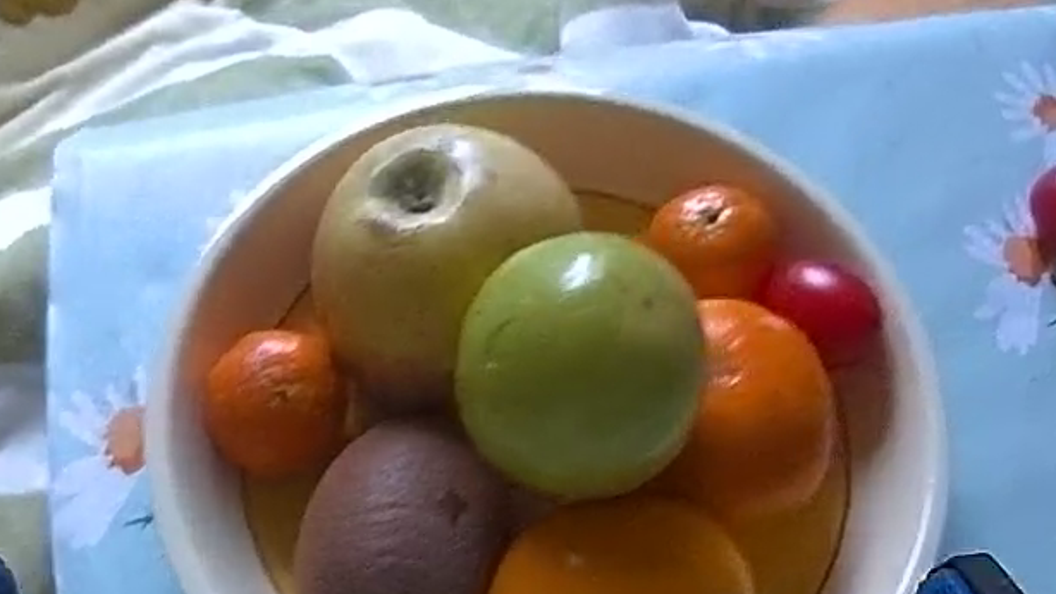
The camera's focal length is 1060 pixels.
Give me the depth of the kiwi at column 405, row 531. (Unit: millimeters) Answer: 224 mm.
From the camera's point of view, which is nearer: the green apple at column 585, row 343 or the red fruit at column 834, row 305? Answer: The green apple.
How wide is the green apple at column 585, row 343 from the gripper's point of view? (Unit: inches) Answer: 1.9 in.
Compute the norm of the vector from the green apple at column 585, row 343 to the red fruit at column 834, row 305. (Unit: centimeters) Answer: 9.9 cm.
